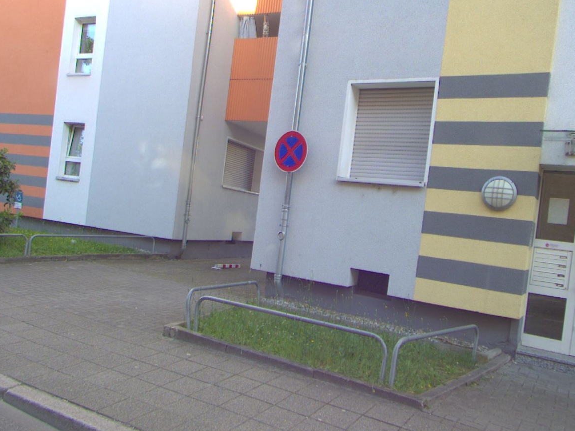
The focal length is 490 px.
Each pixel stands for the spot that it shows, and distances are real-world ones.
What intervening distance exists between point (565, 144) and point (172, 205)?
8.76 metres

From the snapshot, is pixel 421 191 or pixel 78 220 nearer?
pixel 421 191

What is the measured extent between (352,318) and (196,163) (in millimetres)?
7024

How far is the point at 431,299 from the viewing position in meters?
6.15

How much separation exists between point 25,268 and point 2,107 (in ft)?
27.1

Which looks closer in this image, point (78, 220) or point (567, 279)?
point (567, 279)

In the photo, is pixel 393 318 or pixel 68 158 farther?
pixel 68 158

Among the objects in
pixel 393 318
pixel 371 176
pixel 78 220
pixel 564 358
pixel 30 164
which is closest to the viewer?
pixel 564 358

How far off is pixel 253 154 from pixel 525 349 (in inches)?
432

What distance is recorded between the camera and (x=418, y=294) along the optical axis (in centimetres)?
624

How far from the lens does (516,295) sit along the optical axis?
5.65 m

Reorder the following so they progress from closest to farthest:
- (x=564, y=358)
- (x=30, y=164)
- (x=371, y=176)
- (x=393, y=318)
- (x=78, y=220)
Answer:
(x=564, y=358)
(x=393, y=318)
(x=371, y=176)
(x=78, y=220)
(x=30, y=164)

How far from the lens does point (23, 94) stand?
571 inches

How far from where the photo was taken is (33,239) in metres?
10.8

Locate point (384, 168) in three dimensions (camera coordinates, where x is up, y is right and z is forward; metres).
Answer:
(0.64, 1.37, 6.92)

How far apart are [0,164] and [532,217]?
911 cm

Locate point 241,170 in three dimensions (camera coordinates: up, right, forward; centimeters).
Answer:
(130, -138, 1498)

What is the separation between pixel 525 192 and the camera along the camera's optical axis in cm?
569

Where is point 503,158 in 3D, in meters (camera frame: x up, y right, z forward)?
(0.66, 2.58, 5.85)

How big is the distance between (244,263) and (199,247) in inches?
52.0

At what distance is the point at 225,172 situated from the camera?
14178 millimetres

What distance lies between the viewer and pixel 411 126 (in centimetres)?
675

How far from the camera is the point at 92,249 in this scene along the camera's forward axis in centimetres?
1076
